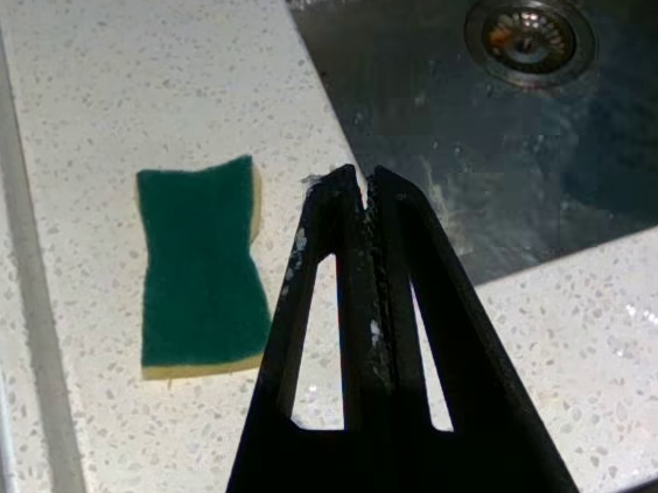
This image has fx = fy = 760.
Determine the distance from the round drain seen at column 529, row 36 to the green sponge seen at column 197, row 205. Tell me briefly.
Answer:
That's roughly 0.471 m.
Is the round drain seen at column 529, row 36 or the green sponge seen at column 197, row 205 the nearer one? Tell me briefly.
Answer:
the green sponge
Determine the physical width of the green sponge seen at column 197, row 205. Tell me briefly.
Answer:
I'd estimate 0.047 m.
